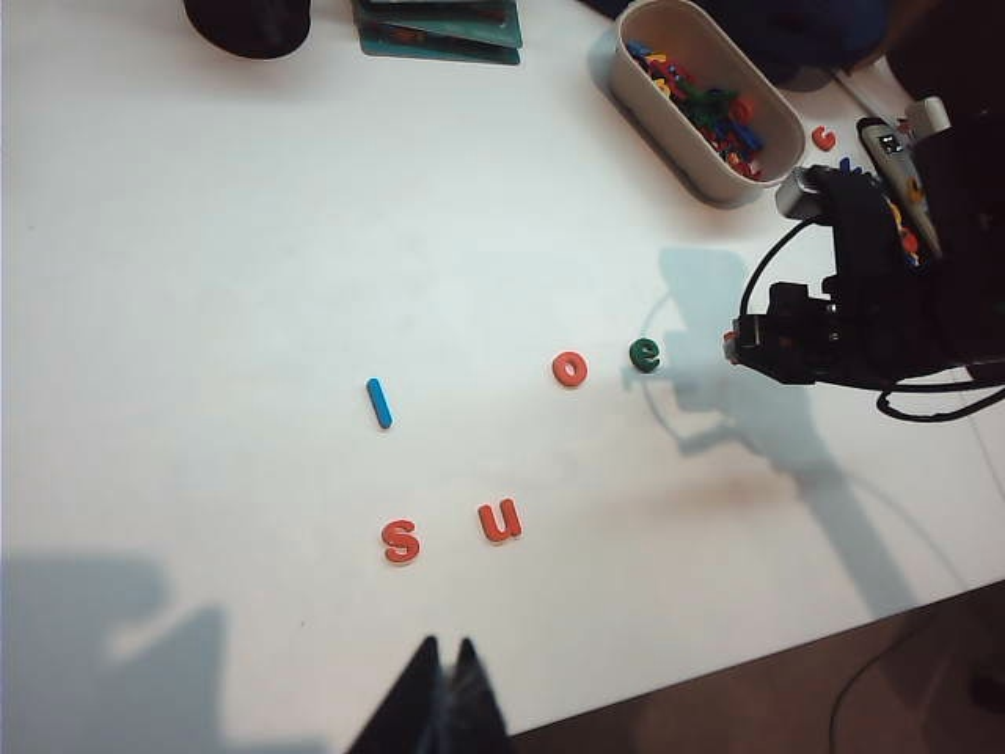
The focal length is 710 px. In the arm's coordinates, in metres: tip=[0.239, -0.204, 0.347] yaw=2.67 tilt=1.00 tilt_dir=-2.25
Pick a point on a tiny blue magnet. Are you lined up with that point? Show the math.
Tiny blue magnet: at (374, 388)
Spot straight below the gripper: (295, 713)
Error right in the picture ~ 0.017 m
Error up in the picture ~ 0.179 m
Picture right, in the arm's axes = (cos(yaw), sin(yaw)) = (cos(2.67), sin(2.67)) = (-0.891, 0.454)
Picture up, in the arm's axes = (-sin(yaw), cos(yaw)) = (-0.454, -0.891)
Move = error right * picture right + error up * picture up = 0.017 * (-0.891, 0.454) + 0.179 * (-0.454, -0.891) = (-0.096, -0.152) m
Target = tip + move = (0.239, -0.204) + (-0.096, -0.152) = (0.143, -0.356) m
Length of the move = sqrt((-0.096)**2 + (-0.152)**2) = 0.180 m
Lined up (within 0.02 m)? 0.180 >= 0.02, so no
